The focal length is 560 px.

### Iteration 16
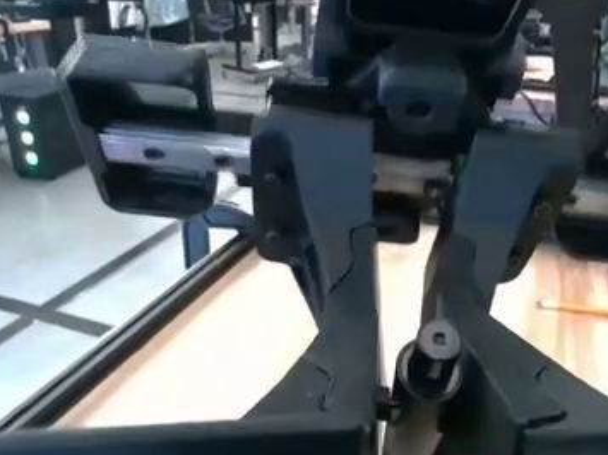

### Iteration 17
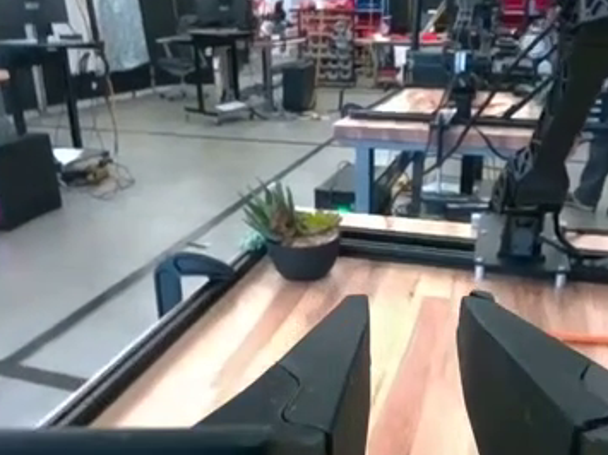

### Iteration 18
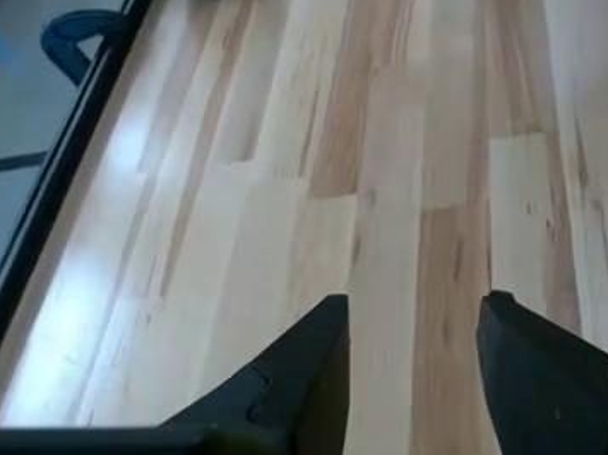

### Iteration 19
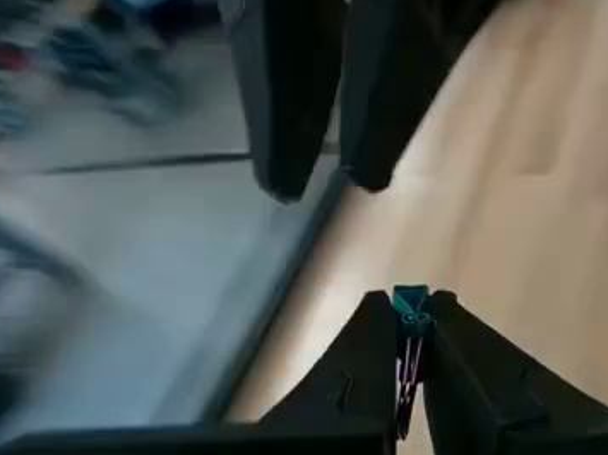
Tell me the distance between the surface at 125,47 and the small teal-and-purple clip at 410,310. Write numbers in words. Three hundred sixty-two centimetres
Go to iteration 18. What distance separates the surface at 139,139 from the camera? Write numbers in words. Fifty-one centimetres
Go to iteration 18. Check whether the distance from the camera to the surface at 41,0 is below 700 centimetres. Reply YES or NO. YES
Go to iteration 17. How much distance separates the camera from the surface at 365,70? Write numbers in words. Five hundred twenty centimetres
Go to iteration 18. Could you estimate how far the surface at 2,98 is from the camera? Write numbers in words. Two hundred sixty-three centimetres
